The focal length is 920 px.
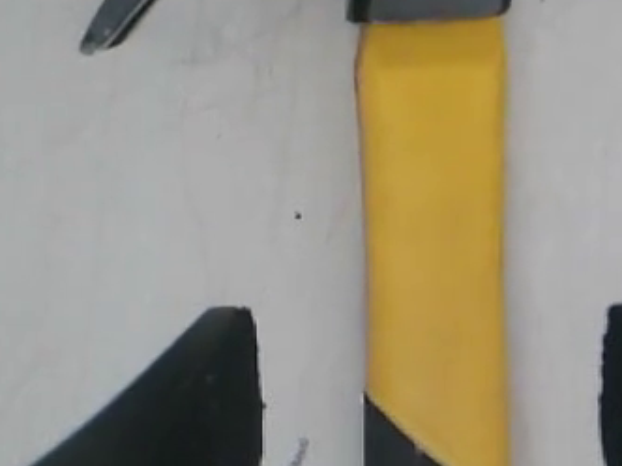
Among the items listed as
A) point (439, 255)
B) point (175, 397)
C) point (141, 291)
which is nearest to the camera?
point (175, 397)

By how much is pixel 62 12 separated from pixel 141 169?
0.03 m

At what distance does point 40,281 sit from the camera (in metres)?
0.17

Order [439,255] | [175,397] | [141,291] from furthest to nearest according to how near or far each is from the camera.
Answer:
[141,291] > [439,255] > [175,397]

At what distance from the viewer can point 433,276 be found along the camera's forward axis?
150 mm

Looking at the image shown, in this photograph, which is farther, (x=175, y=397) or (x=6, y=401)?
(x=6, y=401)

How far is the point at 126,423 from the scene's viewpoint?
93mm

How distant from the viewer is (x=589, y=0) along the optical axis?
0.16 m

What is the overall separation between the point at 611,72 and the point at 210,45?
0.235 feet

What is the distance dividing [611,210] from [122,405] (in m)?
0.10

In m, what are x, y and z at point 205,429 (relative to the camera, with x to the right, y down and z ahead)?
(-0.010, 0.020, 0.099)

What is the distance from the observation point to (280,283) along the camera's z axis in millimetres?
171

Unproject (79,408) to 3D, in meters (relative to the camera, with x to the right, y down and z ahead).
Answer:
(-0.040, 0.031, 0.177)

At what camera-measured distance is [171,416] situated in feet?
0.31

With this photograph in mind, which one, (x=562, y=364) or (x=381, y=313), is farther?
(x=562, y=364)

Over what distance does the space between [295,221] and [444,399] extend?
0.132ft

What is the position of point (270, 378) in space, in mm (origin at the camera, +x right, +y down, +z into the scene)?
(-7, 26, 176)

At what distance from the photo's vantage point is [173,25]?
0.515 ft

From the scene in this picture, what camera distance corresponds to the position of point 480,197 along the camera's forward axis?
0.15 metres

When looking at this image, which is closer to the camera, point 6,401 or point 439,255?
point 439,255

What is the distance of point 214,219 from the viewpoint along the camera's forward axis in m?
0.17

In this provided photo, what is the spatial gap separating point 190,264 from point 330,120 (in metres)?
0.04

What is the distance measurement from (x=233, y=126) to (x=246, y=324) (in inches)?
2.21
